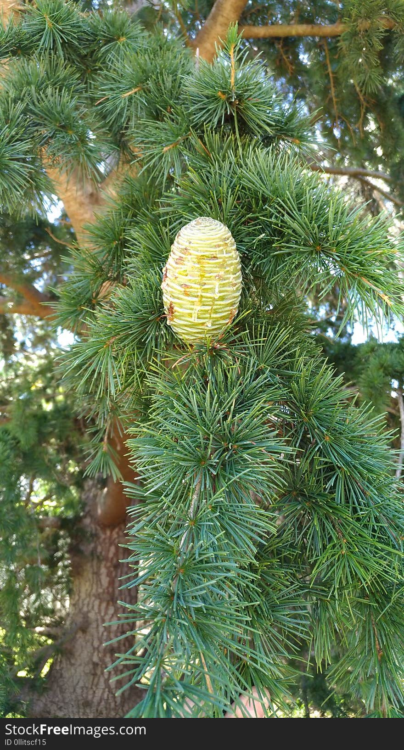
More than 2.4 cm wide: is that true of the conifer branch at (305, 30)? Return JSON. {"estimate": true}
Which sits closer to the camera, the tree trunk at (88, 627) or the conifer branch at (305, 30), in this frame? Return JSON. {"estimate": "conifer branch"}
how far the twig at (331, 86) from the conifer branch at (305, 30)
I need it in centimetres. Return JSON. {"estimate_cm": 25}
